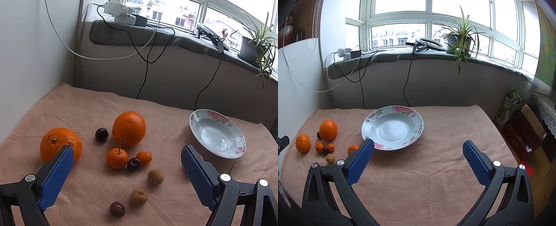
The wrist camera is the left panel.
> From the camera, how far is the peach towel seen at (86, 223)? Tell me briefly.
Depth: 6.2 inches.
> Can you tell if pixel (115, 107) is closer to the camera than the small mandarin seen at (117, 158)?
no
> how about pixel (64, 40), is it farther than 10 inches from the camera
yes
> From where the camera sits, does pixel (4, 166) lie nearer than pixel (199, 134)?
yes
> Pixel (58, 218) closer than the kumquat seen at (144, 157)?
yes
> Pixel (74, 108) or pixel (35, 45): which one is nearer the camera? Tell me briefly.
Going with pixel (35, 45).
